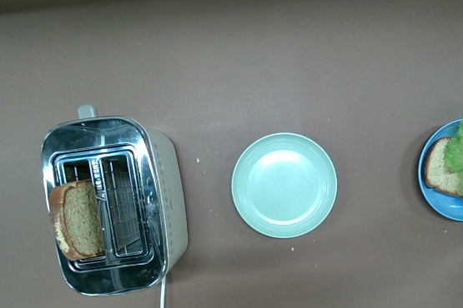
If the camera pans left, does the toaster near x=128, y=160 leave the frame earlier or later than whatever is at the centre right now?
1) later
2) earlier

1

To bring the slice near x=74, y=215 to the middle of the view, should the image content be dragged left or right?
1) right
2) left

1

